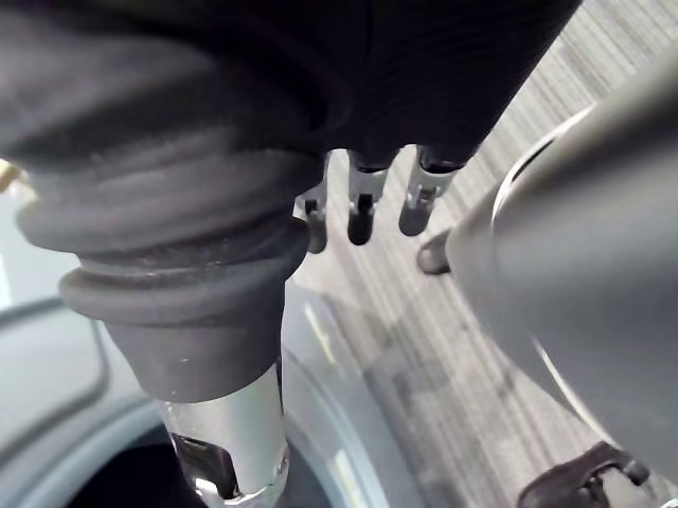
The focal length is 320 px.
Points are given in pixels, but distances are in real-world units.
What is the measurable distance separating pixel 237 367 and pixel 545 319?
0.10 m

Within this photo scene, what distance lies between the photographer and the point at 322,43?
4.7 cm

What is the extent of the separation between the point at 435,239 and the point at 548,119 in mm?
291

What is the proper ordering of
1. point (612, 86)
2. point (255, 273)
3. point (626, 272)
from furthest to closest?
point (612, 86), point (626, 272), point (255, 273)

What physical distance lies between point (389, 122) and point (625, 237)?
6.6 centimetres

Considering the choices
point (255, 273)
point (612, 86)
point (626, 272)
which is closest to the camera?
point (255, 273)

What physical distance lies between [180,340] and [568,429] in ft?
2.13

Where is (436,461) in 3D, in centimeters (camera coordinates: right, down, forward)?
(18.4, 33.8, 55.9)

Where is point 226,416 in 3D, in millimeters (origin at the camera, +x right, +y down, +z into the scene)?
(-23, 33, 71)

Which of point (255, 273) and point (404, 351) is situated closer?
point (255, 273)

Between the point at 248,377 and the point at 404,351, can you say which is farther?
the point at 404,351

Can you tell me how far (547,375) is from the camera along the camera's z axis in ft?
0.40

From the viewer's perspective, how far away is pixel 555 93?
56.7 centimetres

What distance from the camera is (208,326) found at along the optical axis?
6.1cm

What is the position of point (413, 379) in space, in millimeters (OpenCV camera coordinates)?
(150, 203, 584)

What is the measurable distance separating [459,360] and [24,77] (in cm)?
61.6

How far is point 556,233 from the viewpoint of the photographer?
3.90 inches

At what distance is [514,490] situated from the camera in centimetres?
52.1

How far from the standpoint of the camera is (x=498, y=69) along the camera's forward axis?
2.61 inches

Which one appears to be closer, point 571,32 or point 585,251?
point 585,251

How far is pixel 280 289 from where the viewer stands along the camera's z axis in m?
0.07

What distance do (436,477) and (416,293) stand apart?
32.0 cm

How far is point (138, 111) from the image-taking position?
0.04 metres
